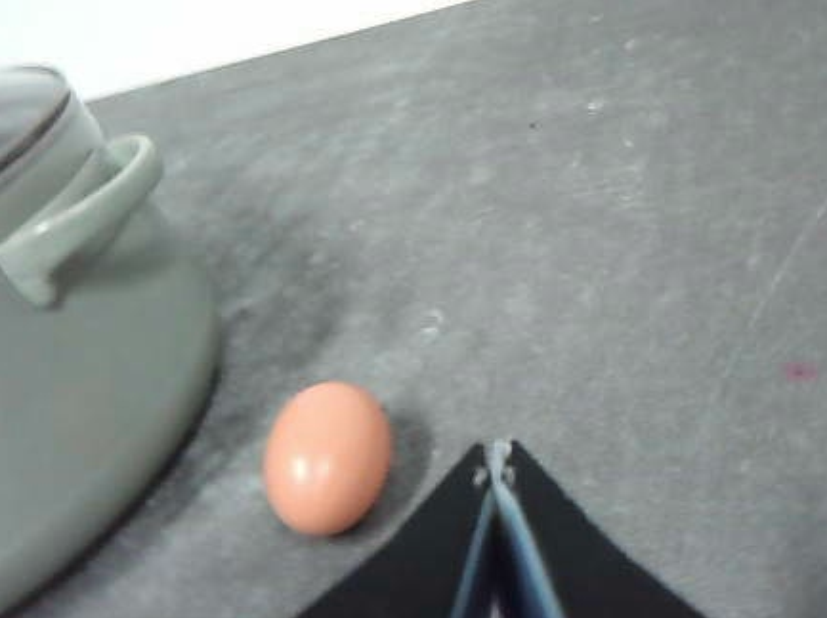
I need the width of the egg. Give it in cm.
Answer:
4.3
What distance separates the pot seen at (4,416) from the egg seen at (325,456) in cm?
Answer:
10.3
